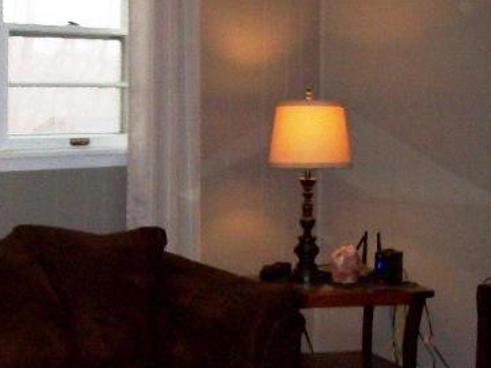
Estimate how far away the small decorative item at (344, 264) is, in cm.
635.9
